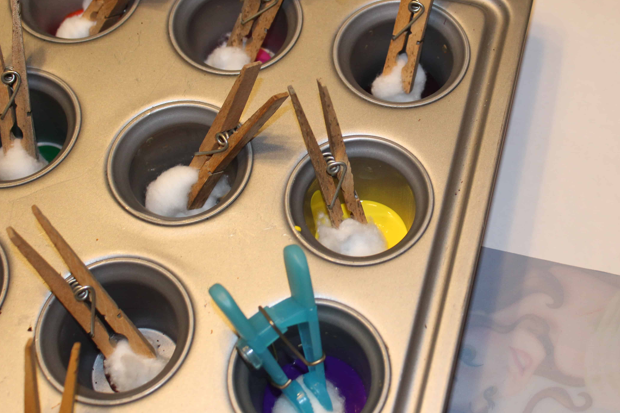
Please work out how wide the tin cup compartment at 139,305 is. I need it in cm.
Approx. 7.1 cm.

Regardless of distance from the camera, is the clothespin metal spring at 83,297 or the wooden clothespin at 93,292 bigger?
The wooden clothespin.

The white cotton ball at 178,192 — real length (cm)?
Approx. 4.1 cm.

